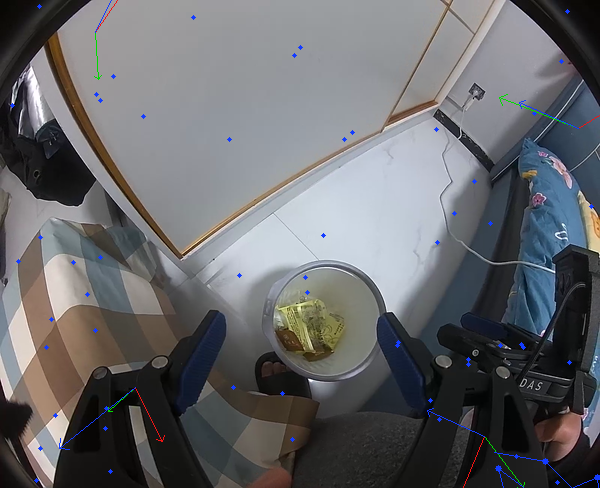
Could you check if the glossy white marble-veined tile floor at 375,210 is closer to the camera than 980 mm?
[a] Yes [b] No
a
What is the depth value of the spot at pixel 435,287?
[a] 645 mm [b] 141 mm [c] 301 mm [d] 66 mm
a
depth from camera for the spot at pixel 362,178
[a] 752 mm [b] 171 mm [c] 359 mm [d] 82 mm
a
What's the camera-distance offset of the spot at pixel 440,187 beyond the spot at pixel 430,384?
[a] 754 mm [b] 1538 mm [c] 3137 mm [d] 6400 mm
a
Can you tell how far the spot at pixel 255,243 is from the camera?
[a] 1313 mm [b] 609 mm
b
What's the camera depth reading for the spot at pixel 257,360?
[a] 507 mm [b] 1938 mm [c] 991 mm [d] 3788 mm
a
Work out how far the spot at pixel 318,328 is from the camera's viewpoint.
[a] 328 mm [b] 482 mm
b
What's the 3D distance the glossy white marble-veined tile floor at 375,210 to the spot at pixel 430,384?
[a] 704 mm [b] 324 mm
a
